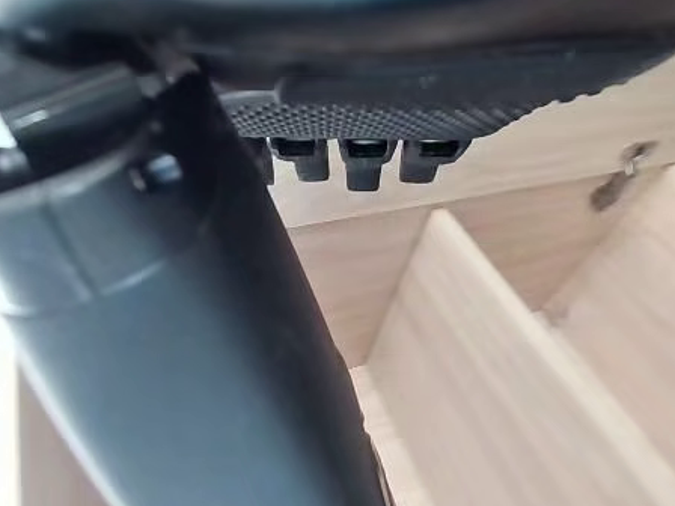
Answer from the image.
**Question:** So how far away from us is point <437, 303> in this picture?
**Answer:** ~49.4cm.

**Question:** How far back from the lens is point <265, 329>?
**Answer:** ~6.6cm.

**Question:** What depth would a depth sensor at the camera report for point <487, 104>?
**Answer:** ~7.1cm.

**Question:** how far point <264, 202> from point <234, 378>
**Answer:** ~2.6cm.

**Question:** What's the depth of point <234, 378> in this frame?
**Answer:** ~6.3cm.

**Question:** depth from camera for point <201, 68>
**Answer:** ~5.9cm.

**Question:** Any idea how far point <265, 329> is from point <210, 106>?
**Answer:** ~3.2cm.

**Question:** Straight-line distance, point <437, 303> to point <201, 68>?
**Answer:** ~46.0cm.

